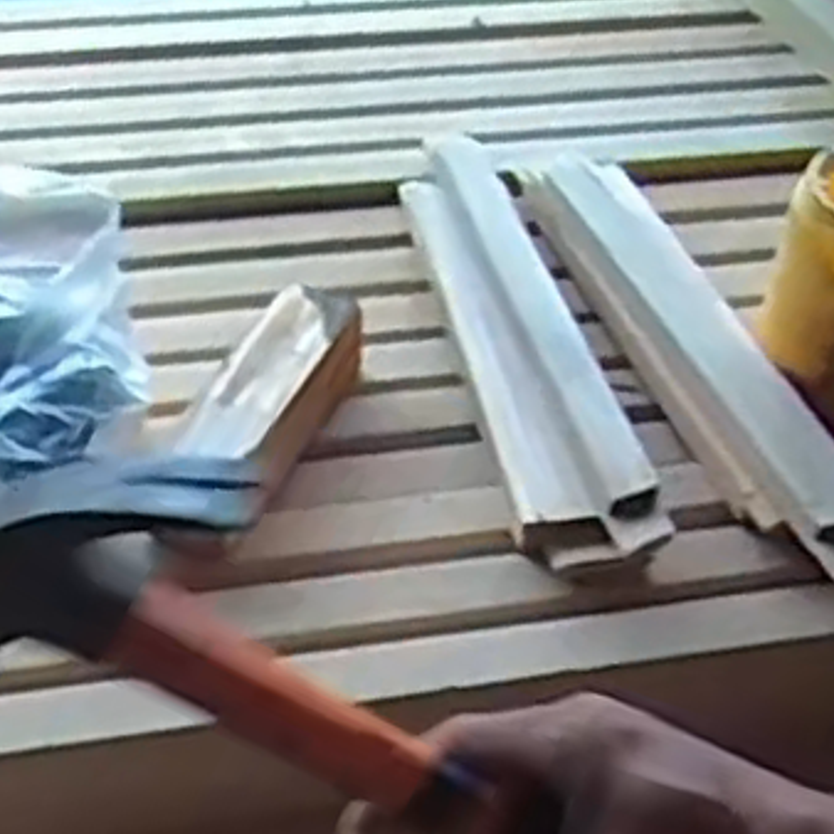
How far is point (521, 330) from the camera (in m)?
0.889
